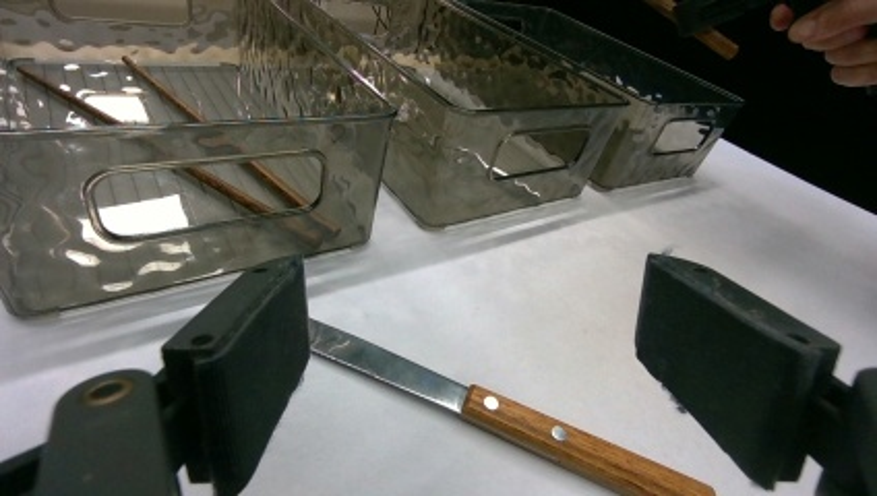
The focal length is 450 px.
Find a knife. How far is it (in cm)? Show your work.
Location: (633, 476)
Opposite edges: (499, 434), (513, 402)
Span in the image = √((513 - 499)² + (434 - 402)²) = 35 px
Real span ≈ 1.3 cm
Depth = focal length × real span / span in the image = 450 × 1.3 / 35 = 16.7 cm
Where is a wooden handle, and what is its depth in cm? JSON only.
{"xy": [580, 451], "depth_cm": 16.3}
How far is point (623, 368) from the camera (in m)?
0.214
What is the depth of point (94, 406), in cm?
5.6
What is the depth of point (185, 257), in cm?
18.2
